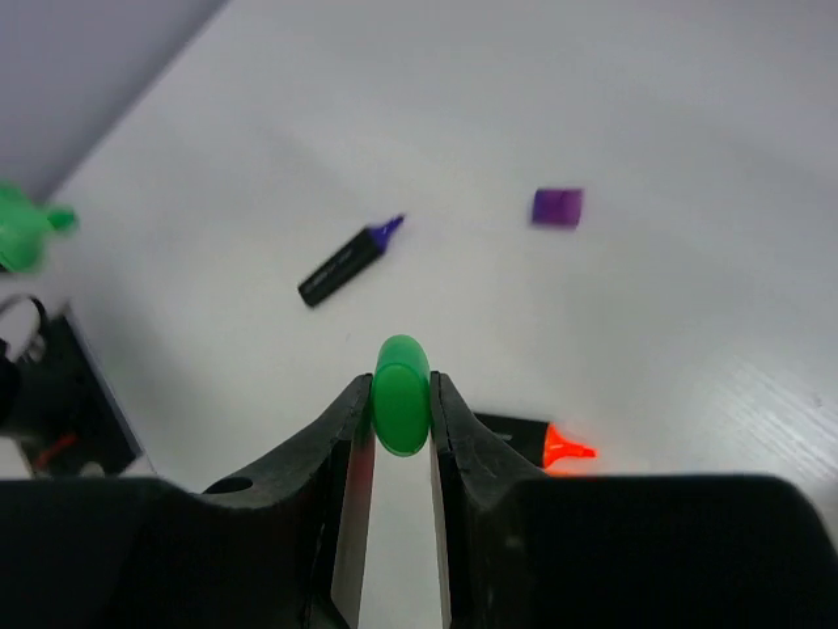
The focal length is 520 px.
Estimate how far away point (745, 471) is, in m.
0.267
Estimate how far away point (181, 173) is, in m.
0.512
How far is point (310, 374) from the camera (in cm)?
38.4
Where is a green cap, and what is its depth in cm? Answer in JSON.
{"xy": [402, 372], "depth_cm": 13.1}
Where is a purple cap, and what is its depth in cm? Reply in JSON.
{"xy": [557, 206], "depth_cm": 33.9}
